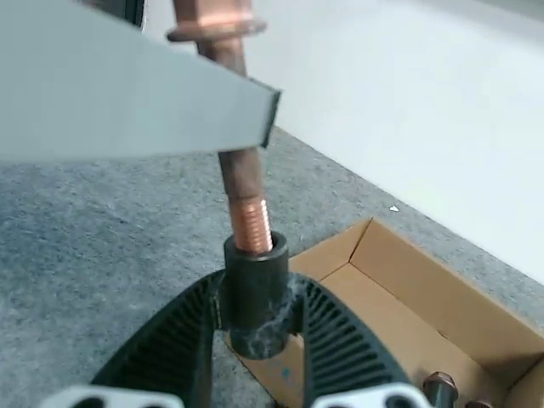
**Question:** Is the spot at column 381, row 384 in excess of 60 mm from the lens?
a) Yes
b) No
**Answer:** a

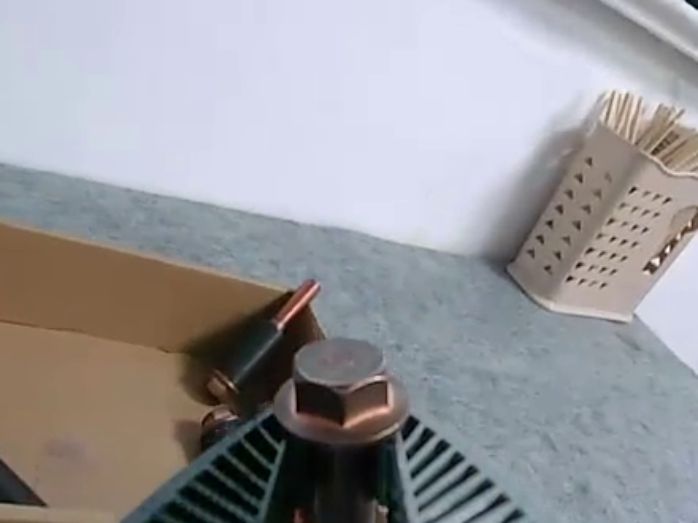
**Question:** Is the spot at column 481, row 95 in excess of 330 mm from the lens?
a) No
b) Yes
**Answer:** b

